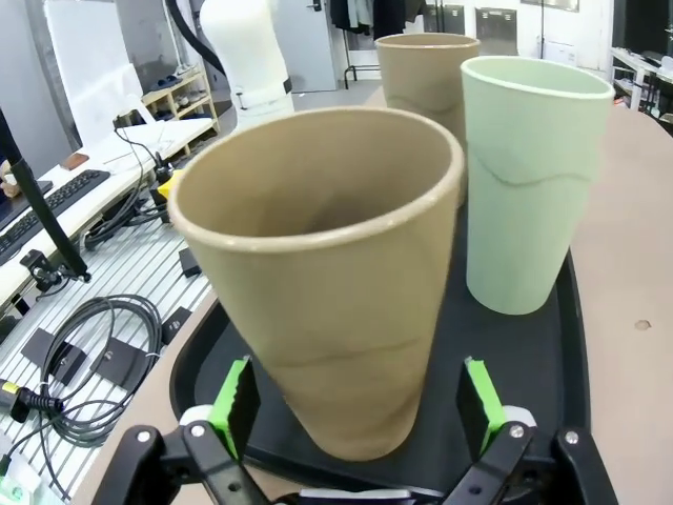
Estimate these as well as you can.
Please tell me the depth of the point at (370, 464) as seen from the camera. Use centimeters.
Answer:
18.5 cm, roughly.
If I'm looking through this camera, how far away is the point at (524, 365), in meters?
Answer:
Around 0.214 m.
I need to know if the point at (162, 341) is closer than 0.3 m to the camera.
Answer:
no
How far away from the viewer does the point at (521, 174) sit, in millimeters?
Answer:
About 171 mm.
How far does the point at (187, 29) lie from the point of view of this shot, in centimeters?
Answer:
57.5 cm or so.
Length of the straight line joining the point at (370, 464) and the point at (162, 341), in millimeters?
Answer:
Looks like 365 mm.
